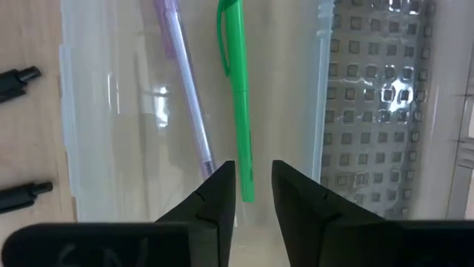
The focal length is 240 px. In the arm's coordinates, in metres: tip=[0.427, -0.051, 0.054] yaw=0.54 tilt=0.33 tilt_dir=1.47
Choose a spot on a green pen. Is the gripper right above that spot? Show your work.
Green pen: at (237, 104)
Going straight down, the gripper lands at: (236, 153)
Error right in the image ≈ -0.001 m
Error up in the image ≈ 0.032 m
Image right, in the arm's axes = (cos(yaw), sin(yaw)) = (cos(0.54), sin(0.54)) = (0.858, 0.514)
Image up, in the arm's axes = (-sin(yaw), cos(yaw)) = (-0.514, 0.858)
Move = error right × image right + error up × image up = -0.001 × (0.858, 0.514) + 0.032 × (-0.514, 0.858) = (-0.017, 0.027) m
Goal = tip + move = (0.427, -0.051) + (-0.017, 0.027) = (0.410, -0.024) m
Distance to move = √((-0.017)² + 0.027²) = 0.032 m
Lined up (within 0.02 m)? 0.032 ≥ 0.02, so no
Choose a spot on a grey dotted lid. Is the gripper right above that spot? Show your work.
Grey dotted lid: at (378, 111)
Going straight down, the gripper lands at: (236, 153)
Error right in the image ≈ 0.115 m
Error up in the image ≈ 0.029 m
Image right, in the arm's axes = (cos(yaw), sin(yaw)) = (cos(0.54), sin(0.54)) = (0.858, 0.514)
Image up, in the arm's axes = (-sin(yaw), cos(yaw)) = (-0.514, 0.858)
Move = error right × image right + error up × image up = 0.115 × (0.858, 0.514) + 0.029 × (-0.514, 0.858) = (0.084, 0.084) m
Goal = tip + move = (0.427, -0.051) + (0.084, 0.084) = (0.511, 0.033) m
Distance to move = √(0.084² + 0.084²) = 0.119 m
Lined up (within 0.02 m)? 0.119 ≥ 0.02, so no
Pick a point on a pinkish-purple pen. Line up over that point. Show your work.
Pinkish-purple pen: at (190, 97)
Going straight down, the gripper lands at: (236, 153)
Error right in the image ≈ -0.030 m
Error up in the image ≈ 0.036 m
Image right, in the arm's axes = (cos(yaw), sin(yaw)) = (cos(0.54), sin(0.54)) = (0.858, 0.514)
Image up, in the arm's axes = (-sin(yaw), cos(yaw)) = (-0.514, 0.858)
Move = error right × image right + error up × image up = -0.030 × (0.858, 0.514) + 0.036 × (-0.514, 0.858) = (-0.044, 0.015) m
Goal = tip + move = (0.427, -0.051) + (-0.044, 0.015) = (0.383, -0.036) m
Distance to move = √((-0.044)² + 0.015²) = 0.046 m
Already lined up (within 0.02 m)? 0.046 ≥ 0.02, so no
